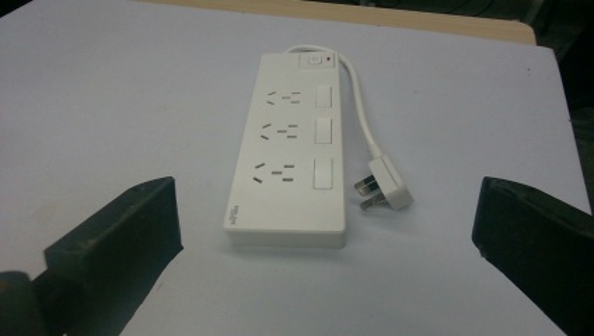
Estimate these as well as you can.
If a finger tracing straight across the picture must touch the power strip before the plug, does it start from the left or right? left
If the plug were spun around to face directly away from the power strip, which side of the picture would it be facing, right or left? right
